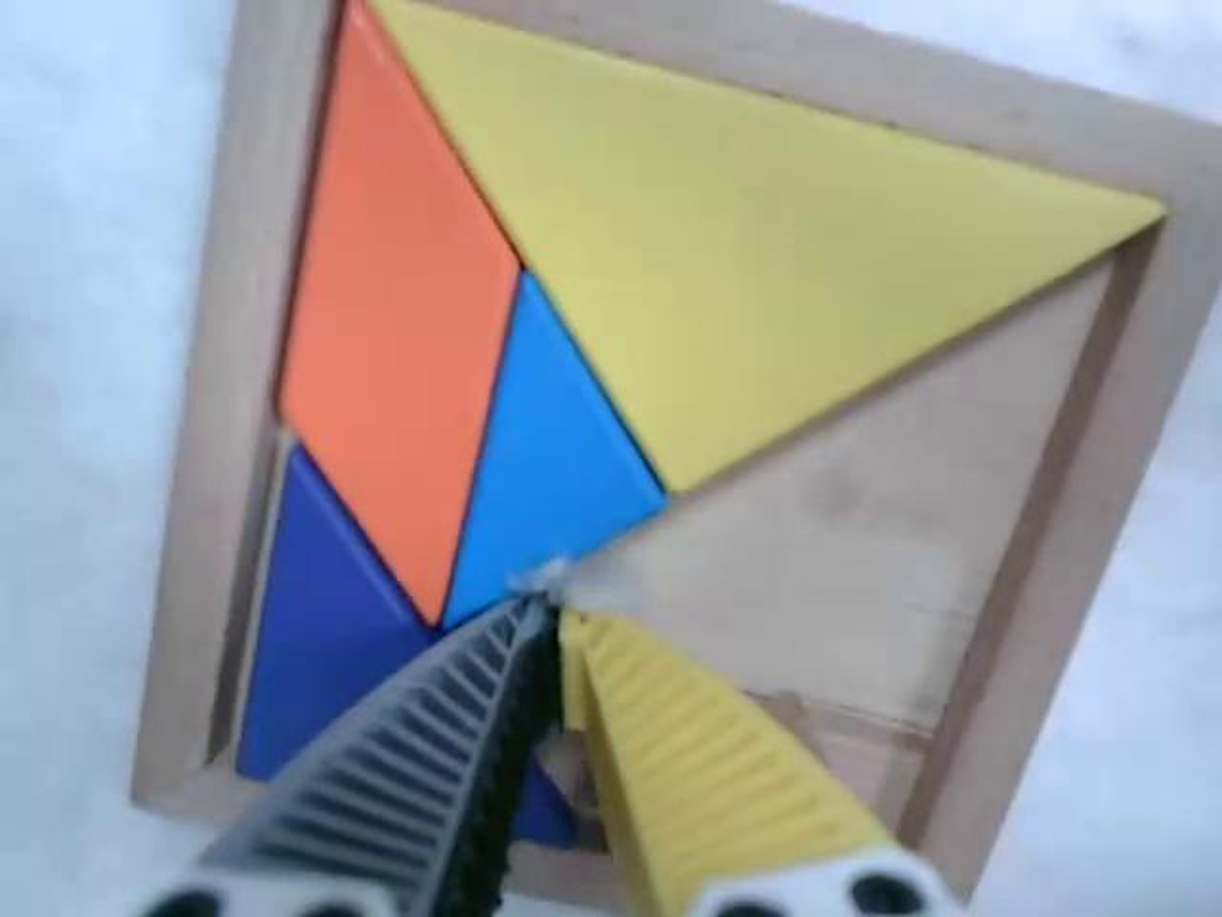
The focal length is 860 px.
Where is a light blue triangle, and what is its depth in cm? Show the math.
Location: (566, 482)
Edges: (483, 450), (662, 490)
Apparent span = sqrt((662 - 483)^2 + (490 - 450)^2) = 183 px
Real span ≈ 2.3 cm
Distance = focal length * real span / apparent span = 860 * 2.3 / 183 = 10.8 cm
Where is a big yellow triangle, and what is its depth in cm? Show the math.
Location: (749, 256)
Edges: (668, 484), (770, 98)
Apparent span = sqrt((770 - 668)^2 + (484 - 98)^2) = 399 px
Real span ≈ 4.7 cm
Distance = focal length * real span / apparent span = 860 * 4.7 / 399 = 10.1 cm
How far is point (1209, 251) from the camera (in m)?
0.103
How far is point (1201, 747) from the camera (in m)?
0.126
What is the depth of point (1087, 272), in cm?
10.9
